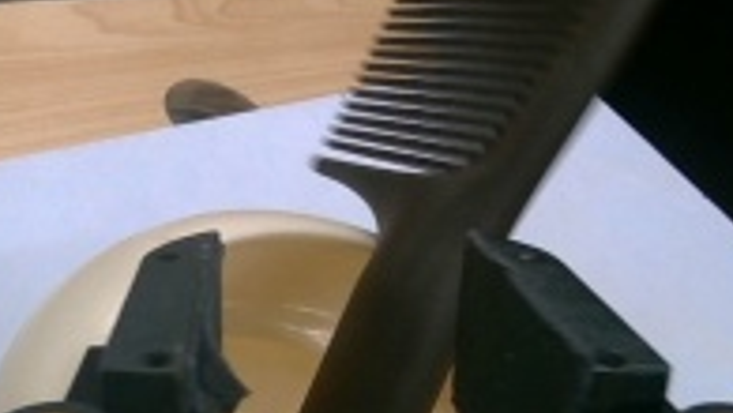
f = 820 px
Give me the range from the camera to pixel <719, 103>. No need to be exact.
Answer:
1.11 meters
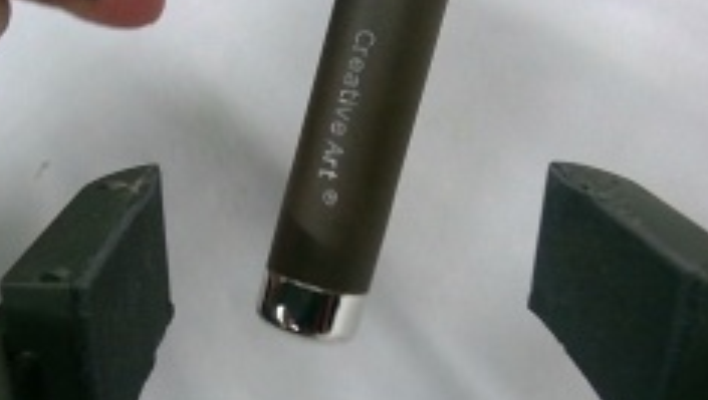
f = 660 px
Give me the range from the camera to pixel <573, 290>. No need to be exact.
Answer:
0.10 meters
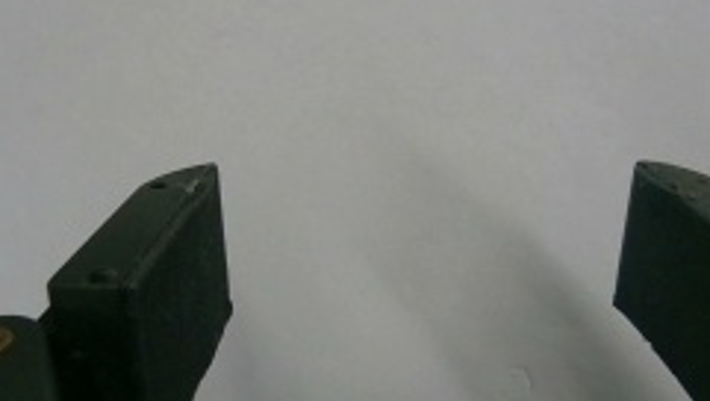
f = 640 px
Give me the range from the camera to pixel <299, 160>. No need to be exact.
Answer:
0.16 meters
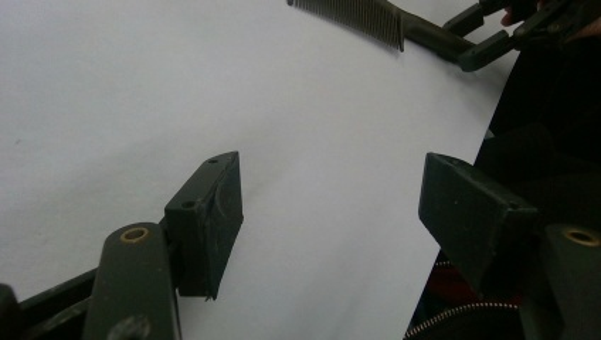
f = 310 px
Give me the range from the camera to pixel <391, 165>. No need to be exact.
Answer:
0.21 meters
